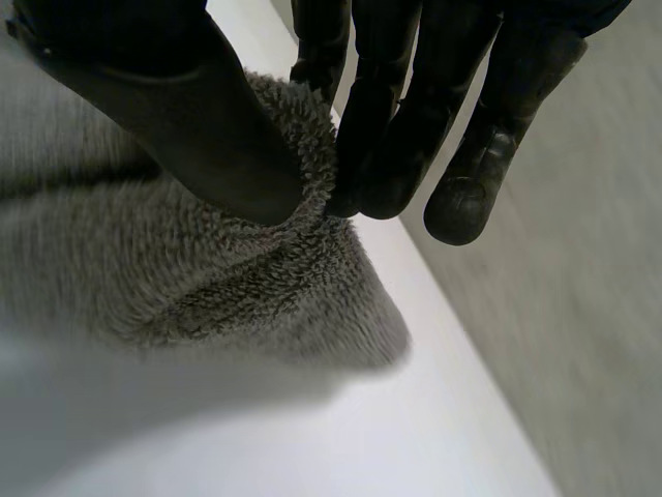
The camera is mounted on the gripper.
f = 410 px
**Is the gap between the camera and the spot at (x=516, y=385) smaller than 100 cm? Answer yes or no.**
Yes.

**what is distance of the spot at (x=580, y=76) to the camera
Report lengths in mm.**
546 mm.

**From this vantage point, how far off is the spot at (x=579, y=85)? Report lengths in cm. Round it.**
55 cm.

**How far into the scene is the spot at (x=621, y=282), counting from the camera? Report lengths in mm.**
531 mm.

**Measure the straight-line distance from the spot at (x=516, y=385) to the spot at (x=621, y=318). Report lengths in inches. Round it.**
7 in.

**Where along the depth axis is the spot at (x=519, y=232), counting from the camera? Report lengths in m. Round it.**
0.59 m.

